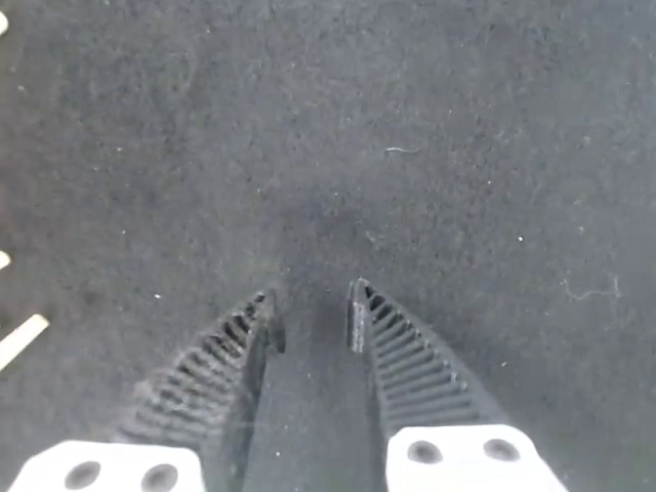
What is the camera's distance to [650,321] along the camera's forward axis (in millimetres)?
148

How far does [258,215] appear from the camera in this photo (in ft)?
0.451

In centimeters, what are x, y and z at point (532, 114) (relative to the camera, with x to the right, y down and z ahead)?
(6.5, -3.9, 14.4)

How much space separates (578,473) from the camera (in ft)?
0.483

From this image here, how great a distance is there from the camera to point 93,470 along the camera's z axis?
7.3 cm

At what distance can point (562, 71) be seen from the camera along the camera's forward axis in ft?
0.475

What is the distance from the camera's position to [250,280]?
0.451 ft

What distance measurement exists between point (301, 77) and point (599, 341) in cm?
12.3

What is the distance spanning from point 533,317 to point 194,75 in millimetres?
126

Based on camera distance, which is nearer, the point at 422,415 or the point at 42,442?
the point at 422,415

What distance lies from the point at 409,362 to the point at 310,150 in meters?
0.069

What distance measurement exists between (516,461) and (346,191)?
3.36 inches

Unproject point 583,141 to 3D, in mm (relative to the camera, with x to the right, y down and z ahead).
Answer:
(81, -30, 146)

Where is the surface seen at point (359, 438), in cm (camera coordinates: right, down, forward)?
(1.1, 6.0, 14.1)

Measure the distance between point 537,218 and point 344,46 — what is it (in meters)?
0.079

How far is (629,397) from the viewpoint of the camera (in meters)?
0.148

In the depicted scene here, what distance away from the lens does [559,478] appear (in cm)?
14.7

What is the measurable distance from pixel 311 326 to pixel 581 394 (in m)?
0.088

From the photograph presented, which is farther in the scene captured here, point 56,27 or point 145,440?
point 56,27

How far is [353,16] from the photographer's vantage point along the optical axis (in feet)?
0.456

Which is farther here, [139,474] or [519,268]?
[519,268]
